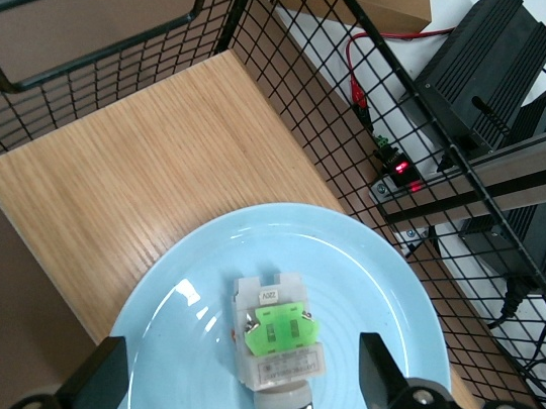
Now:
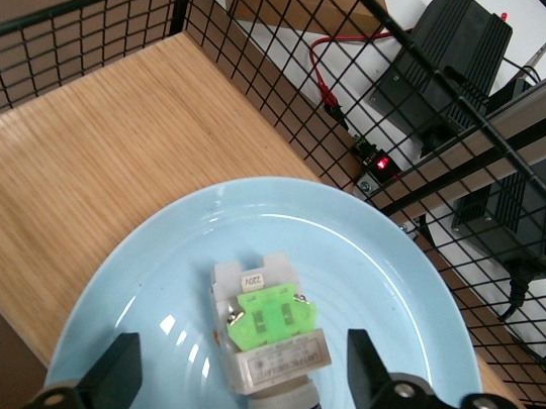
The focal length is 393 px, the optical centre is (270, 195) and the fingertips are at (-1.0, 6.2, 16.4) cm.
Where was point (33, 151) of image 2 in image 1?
[93, 160]
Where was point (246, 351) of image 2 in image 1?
[258, 356]
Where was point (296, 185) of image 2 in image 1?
[316, 211]
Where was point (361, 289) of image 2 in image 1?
[361, 305]
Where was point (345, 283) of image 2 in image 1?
[347, 298]
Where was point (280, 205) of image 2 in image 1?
[300, 226]
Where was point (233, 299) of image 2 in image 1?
[251, 310]
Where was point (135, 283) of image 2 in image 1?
[172, 284]
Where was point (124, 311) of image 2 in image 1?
[160, 305]
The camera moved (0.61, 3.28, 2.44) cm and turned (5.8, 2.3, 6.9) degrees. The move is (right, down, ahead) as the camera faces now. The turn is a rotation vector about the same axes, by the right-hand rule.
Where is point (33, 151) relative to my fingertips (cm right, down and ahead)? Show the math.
Same point in image 1: (93, 160)
Lens distortion: small
With the camera's turn undone = (93, 160) rotated by (-5.8, -2.3, -6.9) degrees = (73, 222)
Parallax in y = 222 − 151 = 71 px
Pixels from centre = 222 − 195 = 27 px
Depth = (focal length × move down − pixels from centre × move ahead) / parallax = (393 × 3.28 − 27 × 2.44) / 71 = (1289.04 − 65.88) / 71 = 1223.16 / 71 = 17.2 cm
Right of the camera = (x − centre x) × depth / focal length = (33 − 270) × 17.2 / 393 = -10.4 cm
Down from the camera = (y − centre y) × depth / focal length = (151 − 195) × 17.2 / 393 = -1.9 cm
From the fingertips = (right, down, depth) − fingertips = (-10.4, -1.9, 17.2) − (-1.0, 6.2, 16.4) = (-9.4, -8.1, 0.8) cm
Between the fingers? no
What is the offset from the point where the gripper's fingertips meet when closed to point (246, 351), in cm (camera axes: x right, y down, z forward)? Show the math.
Same point in image 1: (258, 356)
Lens distortion: small
With the camera's turn undone = (258, 356) rotated by (-5.8, -2.3, -6.9) degrees = (264, 406)
Parallax in y = 406 − 351 = 55 px
Pixels from centre = 406 − 195 = 211 px
Depth = (focal length × move down − pixels from centre × move ahead) / parallax = (393 × 3.28 − 211 × 2.44) / 55 = (1289.04 − 514.84) / 55 = 774.2 / 55 = 14.1 cm
Right of the camera = (x − centre x) × depth / focal length = (246 − 270) × 14.1 / 393 = -0.9 cm
Down from the camera = (y − centre y) × depth / focal length = (351 − 195) × 14.1 / 393 = 5.6 cm
From the fingertips = (right, down, depth) − fingertips = (-0.9, 5.6, 14.1) − (-1.0, 6.2, 16.4) = (0.1, -0.6, -2.3) cm
Between the fingers? yes
